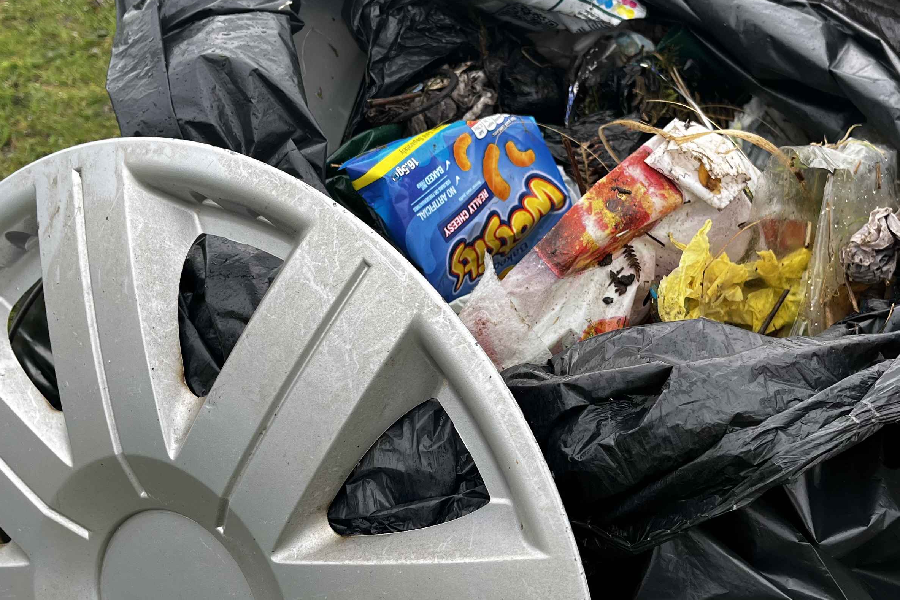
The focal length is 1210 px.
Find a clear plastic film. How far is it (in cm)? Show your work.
Position in the image: (840, 222)
Edges: (814, 334), (863, 140)
Apparent size = sqrt((863 - 814)^2 + (334 - 140)^2) = 200 px
Real size: about 11.7 cm
Distance = focal length * real size / apparent size = 1210 * 11.7 / 200 = 70.8 cm
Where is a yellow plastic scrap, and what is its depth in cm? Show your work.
Position in the image: (732, 287)
Edges: (659, 284), (802, 290)
Apparent size = sqrt((802 - 659)^2 + (290 - 284)^2) = 143 px
Real size: about 8.0 cm
Distance = focal length * real size / apparent size = 1210 * 8.0 / 143 = 67.7 cm
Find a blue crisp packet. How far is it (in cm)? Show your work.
Position in the image: (463, 196)
Edges: (368, 202), (567, 187)
Apparent size = sqrt((567 - 368)^2 + (202 - 187)^2) = 200 px
Real size: about 11.4 cm
Distance = focal length * real size / apparent size = 1210 * 11.4 / 200 = 69.0 cm
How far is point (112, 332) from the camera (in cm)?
54.9
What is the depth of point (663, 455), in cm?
53.7
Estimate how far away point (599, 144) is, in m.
0.777
